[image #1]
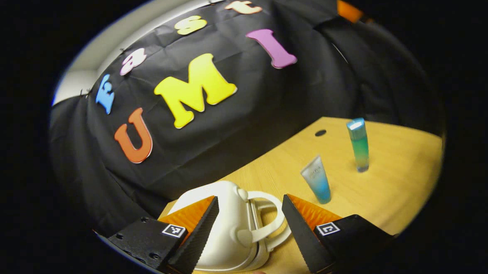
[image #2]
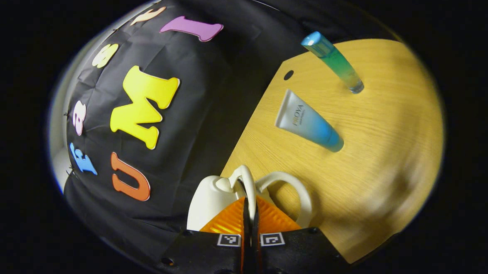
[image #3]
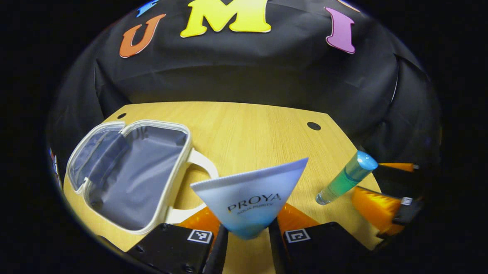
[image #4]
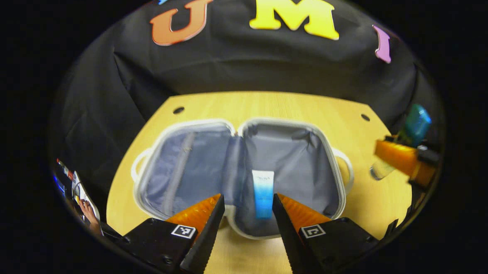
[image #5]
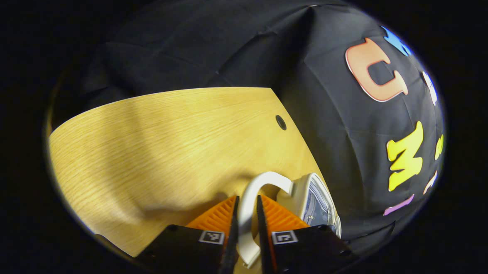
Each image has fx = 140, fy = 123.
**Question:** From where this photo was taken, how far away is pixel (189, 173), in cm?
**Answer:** 11.6 cm

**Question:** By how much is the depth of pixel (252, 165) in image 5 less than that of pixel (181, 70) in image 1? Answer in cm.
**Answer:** 32.2 cm

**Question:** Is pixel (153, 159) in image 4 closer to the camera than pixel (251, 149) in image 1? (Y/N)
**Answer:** Y

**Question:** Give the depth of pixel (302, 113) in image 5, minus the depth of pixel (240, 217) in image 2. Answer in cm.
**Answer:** 34.6 cm

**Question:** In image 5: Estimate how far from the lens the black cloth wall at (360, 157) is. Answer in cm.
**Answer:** 36.2 cm

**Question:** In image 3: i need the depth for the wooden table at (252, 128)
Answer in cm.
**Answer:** 38.4 cm

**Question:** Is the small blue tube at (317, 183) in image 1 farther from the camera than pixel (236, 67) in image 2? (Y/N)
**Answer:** N

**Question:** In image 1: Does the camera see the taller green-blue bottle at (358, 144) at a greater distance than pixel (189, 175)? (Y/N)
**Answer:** N

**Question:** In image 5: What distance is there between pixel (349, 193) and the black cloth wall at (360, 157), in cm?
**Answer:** 23.3 cm

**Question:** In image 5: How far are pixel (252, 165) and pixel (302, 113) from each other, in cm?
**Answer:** 35.0 cm

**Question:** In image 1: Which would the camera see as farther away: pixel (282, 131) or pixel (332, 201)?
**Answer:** pixel (282, 131)

